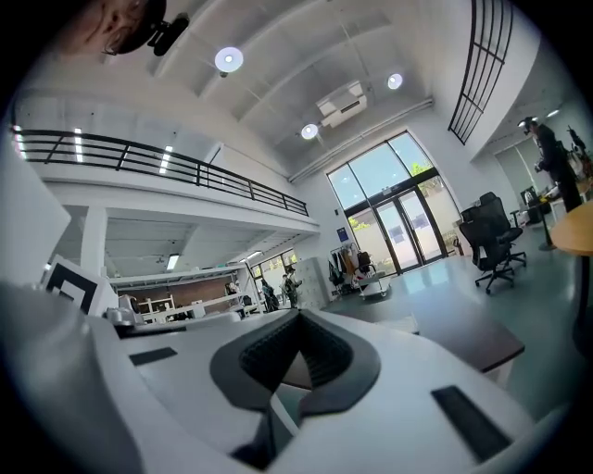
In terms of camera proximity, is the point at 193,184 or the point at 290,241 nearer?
the point at 193,184

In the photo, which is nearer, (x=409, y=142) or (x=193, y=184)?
(x=193, y=184)

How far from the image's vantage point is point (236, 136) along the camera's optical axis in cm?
356.7

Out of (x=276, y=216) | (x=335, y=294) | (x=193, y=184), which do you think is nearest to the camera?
(x=193, y=184)

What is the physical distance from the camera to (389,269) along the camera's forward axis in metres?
4.159

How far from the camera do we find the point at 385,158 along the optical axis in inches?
164.02

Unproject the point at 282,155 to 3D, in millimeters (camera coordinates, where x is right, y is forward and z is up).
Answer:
(-783, 5328, 3486)

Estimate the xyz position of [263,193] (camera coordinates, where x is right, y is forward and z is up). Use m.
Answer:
(-1.074, 3.845, 1.294)

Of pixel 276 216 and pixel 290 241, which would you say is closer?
pixel 276 216

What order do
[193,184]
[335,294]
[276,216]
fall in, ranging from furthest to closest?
[335,294] > [276,216] > [193,184]

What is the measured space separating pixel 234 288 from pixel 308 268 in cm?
308.1

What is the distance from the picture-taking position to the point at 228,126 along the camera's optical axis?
333.9 cm

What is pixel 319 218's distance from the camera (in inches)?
205.33

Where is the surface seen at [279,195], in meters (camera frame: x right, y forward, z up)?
(-0.722, 4.550, 1.448)

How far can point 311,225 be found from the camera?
4.756m

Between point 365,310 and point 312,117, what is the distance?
580.3 centimetres

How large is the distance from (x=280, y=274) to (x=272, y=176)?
13.803 ft

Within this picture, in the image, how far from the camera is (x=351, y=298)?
12.178 feet

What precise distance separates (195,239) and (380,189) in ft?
18.854

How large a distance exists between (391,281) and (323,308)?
7.342 feet

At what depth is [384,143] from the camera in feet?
13.505

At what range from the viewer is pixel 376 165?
14.313 feet

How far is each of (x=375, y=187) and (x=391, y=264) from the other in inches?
106.69
